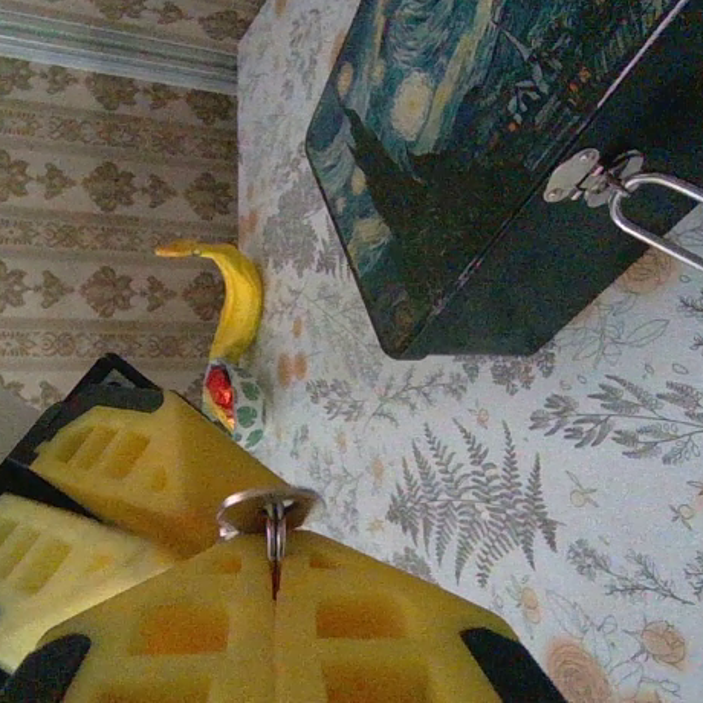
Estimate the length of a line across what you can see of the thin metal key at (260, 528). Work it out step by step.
Real span ≈ 1.1 cm
Endpoints: (220, 510), (286, 541)
Span in pixels = √((286 − 220)² + (541 − 510)²) = 73 px
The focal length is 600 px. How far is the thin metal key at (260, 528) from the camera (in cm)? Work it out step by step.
Depth = focal length × real span ÷ span in pixels = 600 × 1.1 ÷ 73 = 9.0 cm
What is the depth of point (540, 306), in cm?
27.3
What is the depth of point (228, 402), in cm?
61.8
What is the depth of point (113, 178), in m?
0.803
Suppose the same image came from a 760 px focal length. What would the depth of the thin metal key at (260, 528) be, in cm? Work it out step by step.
Depth = focal length × real span ÷ span in pixels = 760 × 1.1 ÷ 73 = 11.5 cm
